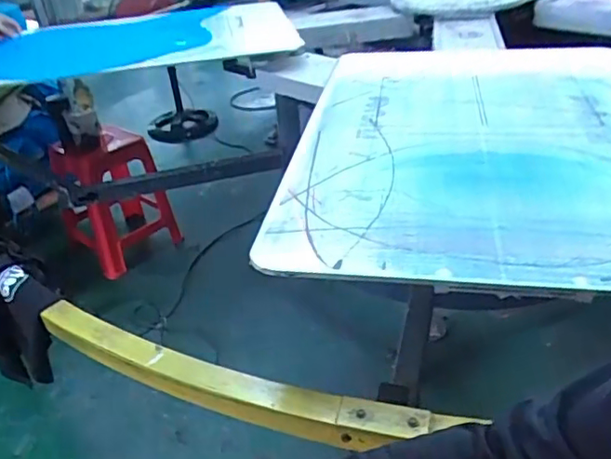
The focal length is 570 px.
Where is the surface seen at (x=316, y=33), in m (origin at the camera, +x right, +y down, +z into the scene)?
(0.031, -0.550, 1.614)

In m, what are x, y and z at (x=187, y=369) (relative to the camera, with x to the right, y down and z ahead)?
(-0.151, 0.179, 0.730)

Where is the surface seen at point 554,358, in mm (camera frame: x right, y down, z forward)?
(744, 386, 1731)

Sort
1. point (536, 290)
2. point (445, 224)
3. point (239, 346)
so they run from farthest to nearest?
point (239, 346)
point (445, 224)
point (536, 290)

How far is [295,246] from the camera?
0.70 meters

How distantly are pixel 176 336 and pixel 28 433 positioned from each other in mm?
490

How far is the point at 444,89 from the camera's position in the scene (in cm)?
110.7

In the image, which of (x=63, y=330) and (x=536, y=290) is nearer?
(x=536, y=290)

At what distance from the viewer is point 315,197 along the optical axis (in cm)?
79.3

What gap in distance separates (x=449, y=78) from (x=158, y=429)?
3.734 feet

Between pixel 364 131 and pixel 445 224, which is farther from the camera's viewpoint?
pixel 364 131

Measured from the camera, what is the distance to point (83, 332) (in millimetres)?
804

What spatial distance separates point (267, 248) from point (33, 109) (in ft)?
6.07

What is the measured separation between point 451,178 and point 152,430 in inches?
43.96

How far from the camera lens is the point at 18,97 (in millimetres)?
2134

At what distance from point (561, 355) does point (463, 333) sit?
312 mm

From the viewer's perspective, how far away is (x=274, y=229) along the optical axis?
0.73 metres

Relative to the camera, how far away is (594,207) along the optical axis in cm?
73.4

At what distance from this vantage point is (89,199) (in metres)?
1.79

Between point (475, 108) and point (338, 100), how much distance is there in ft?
0.84

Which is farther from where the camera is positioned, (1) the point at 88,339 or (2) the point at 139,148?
(2) the point at 139,148

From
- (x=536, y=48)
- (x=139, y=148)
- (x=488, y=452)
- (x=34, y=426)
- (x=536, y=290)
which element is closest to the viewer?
(x=488, y=452)

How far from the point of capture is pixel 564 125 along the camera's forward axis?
934 millimetres
